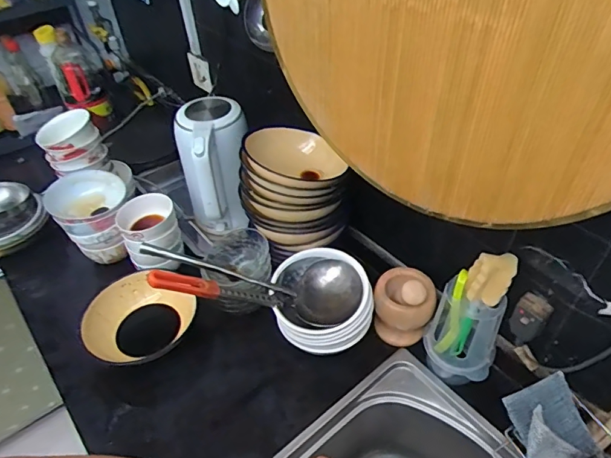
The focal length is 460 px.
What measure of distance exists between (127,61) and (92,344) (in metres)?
0.922

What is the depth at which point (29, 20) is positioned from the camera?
46.16 inches

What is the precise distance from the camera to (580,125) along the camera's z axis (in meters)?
0.392

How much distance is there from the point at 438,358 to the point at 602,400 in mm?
232

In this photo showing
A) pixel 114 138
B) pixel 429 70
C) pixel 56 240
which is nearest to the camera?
pixel 429 70

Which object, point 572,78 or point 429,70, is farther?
point 429,70

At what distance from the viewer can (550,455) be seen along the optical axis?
51.6 centimetres

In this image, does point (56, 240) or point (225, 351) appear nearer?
point (225, 351)

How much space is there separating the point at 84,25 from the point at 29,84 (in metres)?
0.222

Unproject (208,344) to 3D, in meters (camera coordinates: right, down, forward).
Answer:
(-0.174, 0.207, 0.827)

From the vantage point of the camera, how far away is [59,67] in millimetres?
1146

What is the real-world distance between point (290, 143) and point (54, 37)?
30.10 inches

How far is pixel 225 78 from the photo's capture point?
38.86 inches

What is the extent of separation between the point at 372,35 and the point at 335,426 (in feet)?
1.862

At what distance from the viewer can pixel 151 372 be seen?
2.669 feet

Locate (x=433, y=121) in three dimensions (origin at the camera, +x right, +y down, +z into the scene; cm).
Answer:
(13.6, -11.4, 48.2)

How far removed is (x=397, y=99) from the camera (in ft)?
1.613

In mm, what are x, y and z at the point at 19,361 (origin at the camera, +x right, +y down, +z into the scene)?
(-749, 347, 1230)

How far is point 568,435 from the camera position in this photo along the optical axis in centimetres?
53.5

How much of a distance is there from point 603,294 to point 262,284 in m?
0.493

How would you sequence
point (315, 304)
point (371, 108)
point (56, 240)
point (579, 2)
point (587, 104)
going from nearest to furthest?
point (579, 2) < point (587, 104) < point (371, 108) < point (315, 304) < point (56, 240)

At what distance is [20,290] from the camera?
3.318ft

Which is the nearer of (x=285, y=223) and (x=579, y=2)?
(x=579, y=2)
